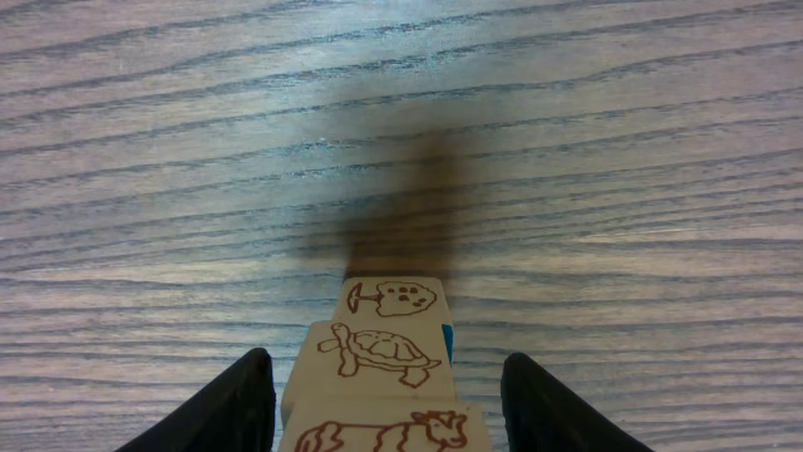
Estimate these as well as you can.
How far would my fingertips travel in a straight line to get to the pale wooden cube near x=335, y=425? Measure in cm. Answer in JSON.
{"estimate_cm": 3.4}
